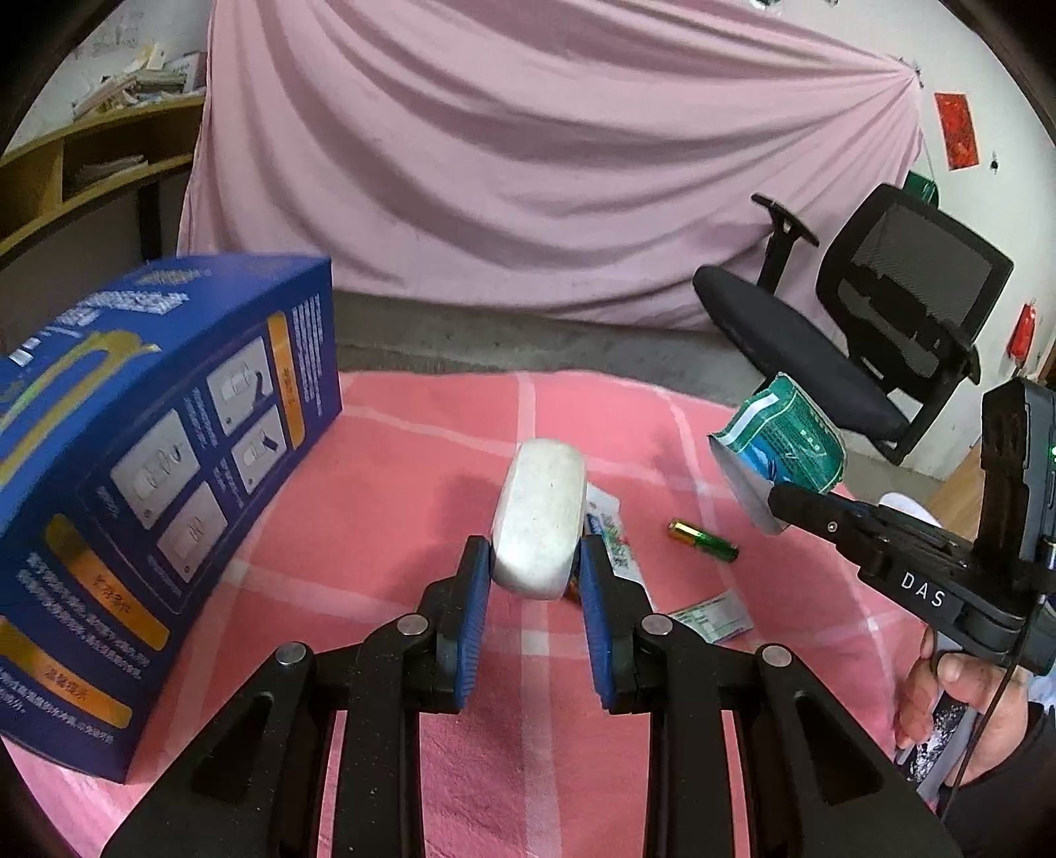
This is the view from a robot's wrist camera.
Q1. What is the camera-relative position of the small label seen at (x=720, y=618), in meters, with the axes x right, y down, z forward?
A1. (0.084, 0.076, 0.154)

